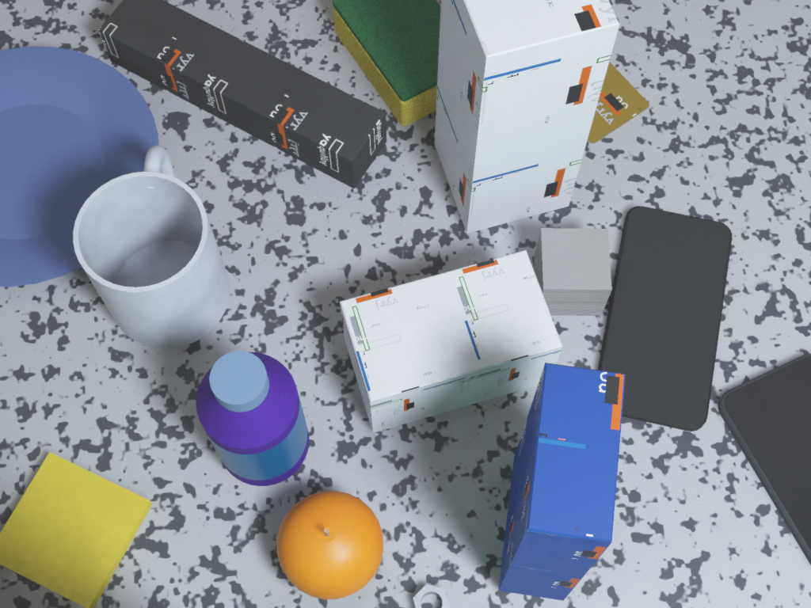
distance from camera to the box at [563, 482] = 53.1 centimeters
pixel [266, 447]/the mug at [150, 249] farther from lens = The mug at [150, 249]
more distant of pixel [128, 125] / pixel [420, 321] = Pixel [128, 125]
